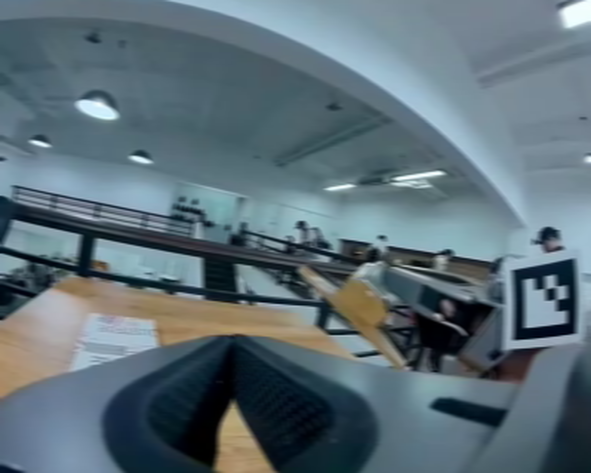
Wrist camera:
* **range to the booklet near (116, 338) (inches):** 14.2
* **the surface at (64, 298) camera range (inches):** 17.4
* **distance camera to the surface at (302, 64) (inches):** 52.0
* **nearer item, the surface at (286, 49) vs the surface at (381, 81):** surface at (286, 49)
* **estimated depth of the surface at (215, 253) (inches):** 38.9
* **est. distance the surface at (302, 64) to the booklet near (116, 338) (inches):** 69.2
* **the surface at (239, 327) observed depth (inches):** 29.2
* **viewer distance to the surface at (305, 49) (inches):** 46.6
